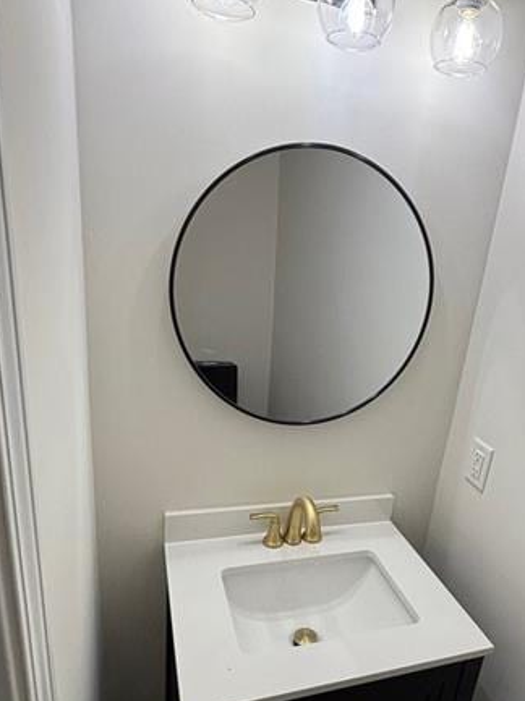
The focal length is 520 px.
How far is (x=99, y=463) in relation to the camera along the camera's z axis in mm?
1163

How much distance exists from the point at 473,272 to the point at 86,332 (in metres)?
0.88

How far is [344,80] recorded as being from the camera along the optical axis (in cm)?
109

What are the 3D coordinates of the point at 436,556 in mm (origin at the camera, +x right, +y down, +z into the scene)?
(492, 582, 1355)

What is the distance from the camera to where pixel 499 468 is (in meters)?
1.13

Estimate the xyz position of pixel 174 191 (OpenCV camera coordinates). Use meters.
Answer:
(-0.16, -0.30, 1.08)

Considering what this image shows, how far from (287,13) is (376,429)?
891 millimetres

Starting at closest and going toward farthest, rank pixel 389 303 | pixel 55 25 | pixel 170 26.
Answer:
pixel 55 25 → pixel 170 26 → pixel 389 303

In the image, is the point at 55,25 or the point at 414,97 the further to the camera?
the point at 414,97

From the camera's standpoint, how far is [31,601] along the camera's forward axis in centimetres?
46

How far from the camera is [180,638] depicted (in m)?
0.95

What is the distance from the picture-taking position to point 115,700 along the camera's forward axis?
53.6 inches

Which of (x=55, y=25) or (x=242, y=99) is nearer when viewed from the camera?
(x=55, y=25)

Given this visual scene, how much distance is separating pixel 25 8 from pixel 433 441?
3.83 ft

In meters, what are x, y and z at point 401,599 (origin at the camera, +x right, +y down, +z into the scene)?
(0.32, 0.57, 1.10)

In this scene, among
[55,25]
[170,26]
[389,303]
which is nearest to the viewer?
[55,25]

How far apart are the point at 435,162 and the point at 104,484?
3.34ft

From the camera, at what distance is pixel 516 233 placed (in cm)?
114

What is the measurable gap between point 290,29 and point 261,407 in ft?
2.45

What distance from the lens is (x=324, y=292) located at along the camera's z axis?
1.21 metres

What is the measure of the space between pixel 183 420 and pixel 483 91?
3.17ft

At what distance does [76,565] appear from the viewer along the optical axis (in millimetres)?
854

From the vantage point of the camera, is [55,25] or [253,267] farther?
[253,267]
